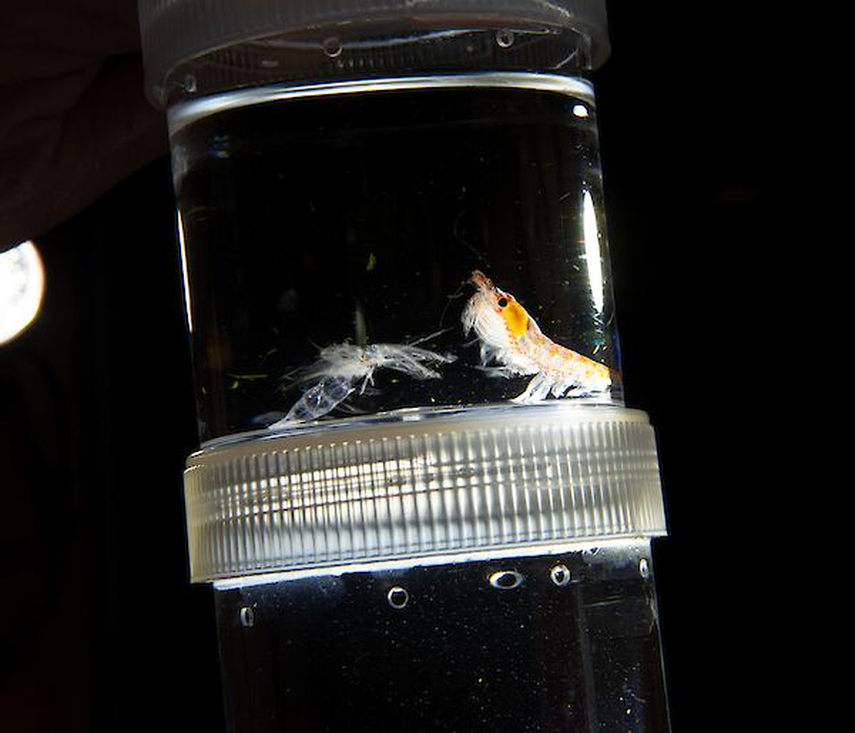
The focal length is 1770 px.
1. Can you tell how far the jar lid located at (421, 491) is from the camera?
26.3 centimetres
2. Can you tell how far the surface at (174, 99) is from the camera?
28.7 centimetres
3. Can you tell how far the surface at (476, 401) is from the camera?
26.9 centimetres
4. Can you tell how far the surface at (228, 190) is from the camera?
27.5 centimetres
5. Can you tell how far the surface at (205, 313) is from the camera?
28.0 centimetres
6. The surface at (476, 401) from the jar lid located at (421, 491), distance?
1.7 centimetres
